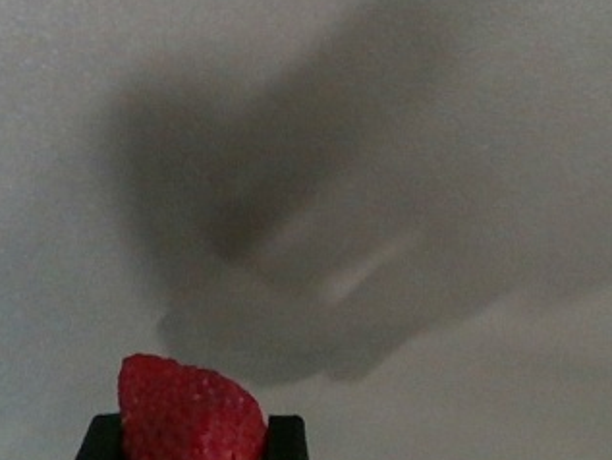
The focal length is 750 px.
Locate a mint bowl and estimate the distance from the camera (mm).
I can't find the mint bowl in this picture.
